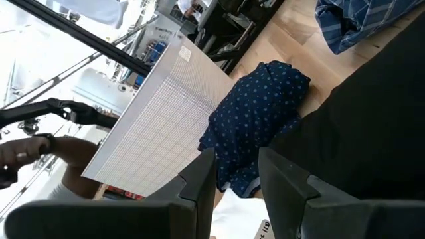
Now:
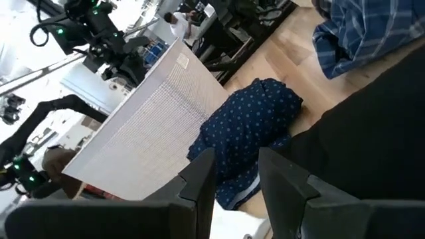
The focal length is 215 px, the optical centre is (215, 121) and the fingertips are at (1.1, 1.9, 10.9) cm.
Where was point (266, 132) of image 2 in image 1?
[275, 116]
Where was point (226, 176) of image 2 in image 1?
[239, 165]
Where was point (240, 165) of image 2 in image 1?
[251, 153]
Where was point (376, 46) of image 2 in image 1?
[385, 12]
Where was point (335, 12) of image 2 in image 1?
out of view
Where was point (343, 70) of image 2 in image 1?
[351, 42]
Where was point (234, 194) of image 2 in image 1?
[248, 182]
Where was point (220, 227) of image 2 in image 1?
[237, 215]
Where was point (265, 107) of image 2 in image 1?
[272, 90]
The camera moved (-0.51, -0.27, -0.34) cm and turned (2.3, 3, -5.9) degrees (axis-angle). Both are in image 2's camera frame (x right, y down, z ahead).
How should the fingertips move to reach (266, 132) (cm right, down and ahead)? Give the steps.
Match in image 1: (275, 116)
Lens distortion: small
Without the rotation = (275, 116) rotated by (-2.3, -3, 5.9) degrees = (263, 130)
Disparity in x = 263 - 266 = -3 px, too small to triangulate
Depth by eye ~ 31.5 cm
Right of the camera = (x - centre x) * depth / focal length = (266 - 215) * 31.5 / 215 = 7.5 cm
Down from the camera = (y - centre y) * depth / focal length = (132 - 121) * 31.5 / 215 = 1.6 cm
Offset = (right, down, depth) - fingertips = (7.5, 1.6, 31.5) - (1.1, 1.9, 10.9) = (6.4, -0.3, 20.6) cm
If I closed now, would that point be between the fingertips? no
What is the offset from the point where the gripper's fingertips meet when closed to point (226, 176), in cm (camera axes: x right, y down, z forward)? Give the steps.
Match in image 1: (239, 165)
Lens distortion: small
Without the rotation = (239, 165) rotated by (-2.3, -3, 5.9) degrees = (223, 176)
Disparity in x = 223 - 226 = -3 px, too small to triangulate
Depth by eye ~ 33.8 cm
Right of the camera ~ 1.6 cm
Down from the camera ~ 8.8 cm
Offset = (right, down, depth) - fingertips = (1.6, 8.8, 33.8) - (1.1, 1.9, 10.9) = (0.5, 6.9, 22.9) cm
If I closed now, would that point be between the fingertips? no
